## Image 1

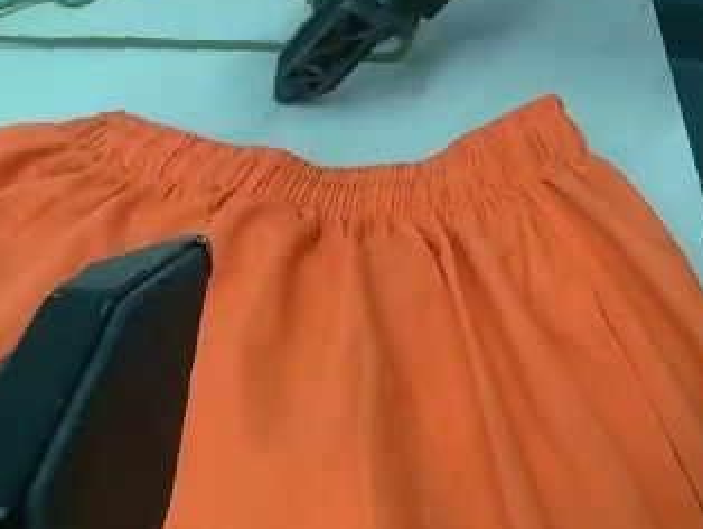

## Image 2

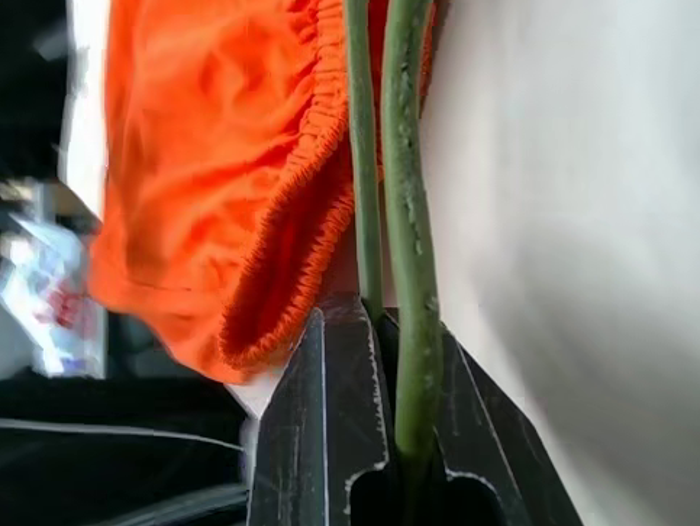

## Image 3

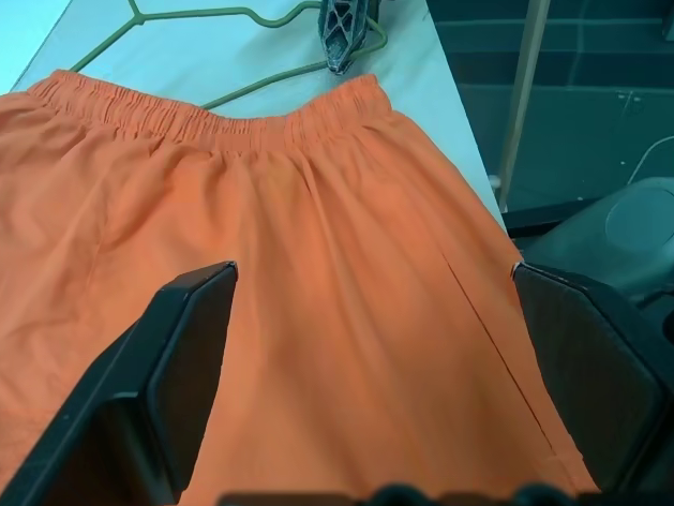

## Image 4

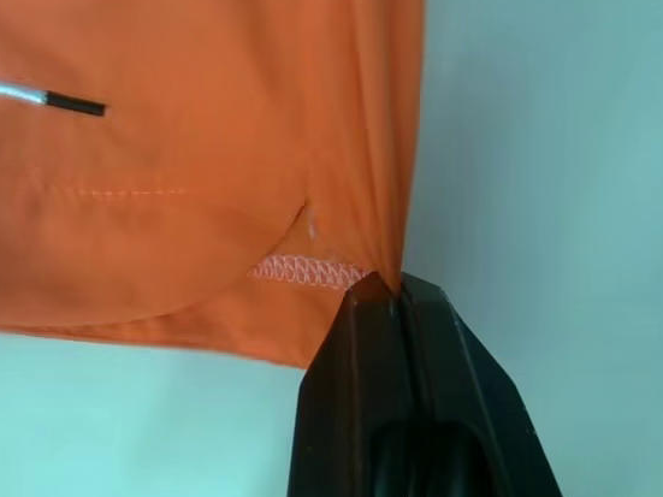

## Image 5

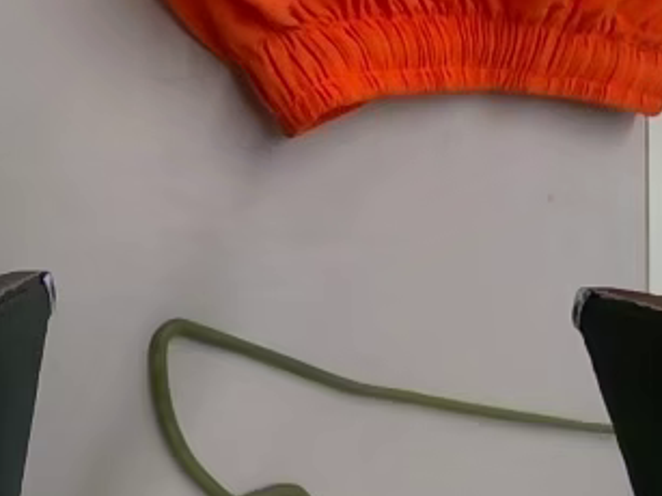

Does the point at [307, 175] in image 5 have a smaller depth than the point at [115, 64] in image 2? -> yes
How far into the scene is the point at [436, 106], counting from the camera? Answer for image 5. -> 30.1 centimetres
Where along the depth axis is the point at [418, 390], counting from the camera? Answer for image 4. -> 6.3 centimetres
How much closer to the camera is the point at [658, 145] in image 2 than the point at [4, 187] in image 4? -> 3.9 centimetres
